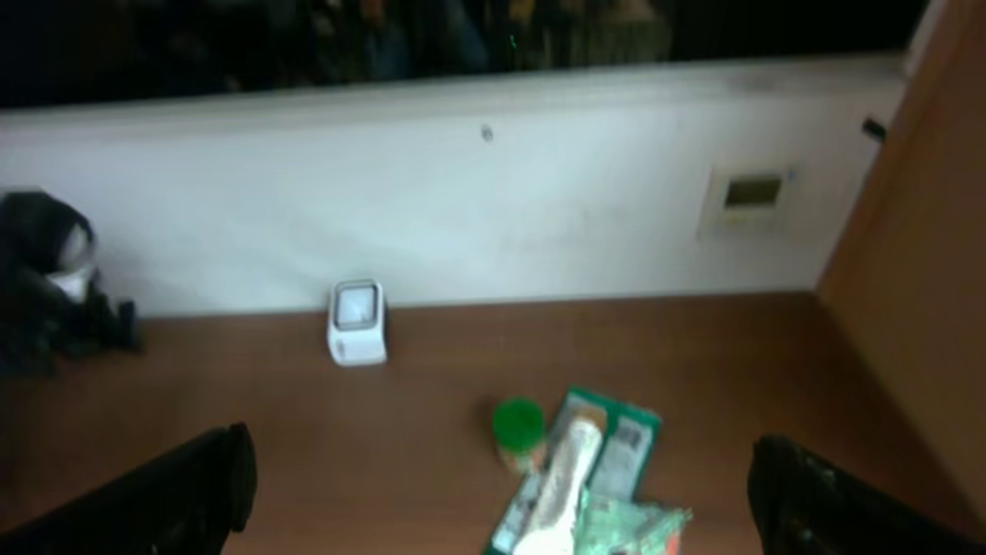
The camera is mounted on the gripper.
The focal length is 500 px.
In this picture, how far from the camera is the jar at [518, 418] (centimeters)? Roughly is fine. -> It's about 64 centimeters away.
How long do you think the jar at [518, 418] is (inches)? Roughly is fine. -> Around 4 inches, longest side.
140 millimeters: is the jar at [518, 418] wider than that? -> No.
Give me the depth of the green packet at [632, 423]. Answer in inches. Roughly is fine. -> Somewhere near 28 inches.
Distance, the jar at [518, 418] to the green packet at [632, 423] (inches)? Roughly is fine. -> I'd say 7 inches.
